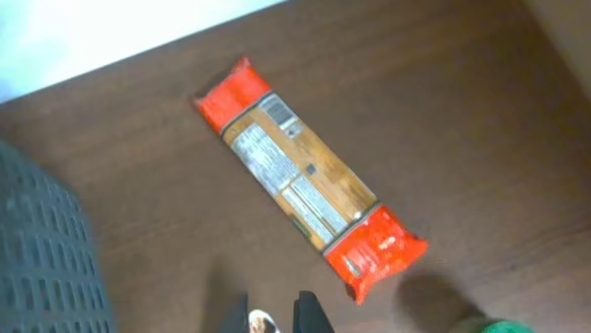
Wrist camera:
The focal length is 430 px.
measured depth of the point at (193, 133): 53cm
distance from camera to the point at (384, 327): 47cm
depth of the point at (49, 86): 55cm
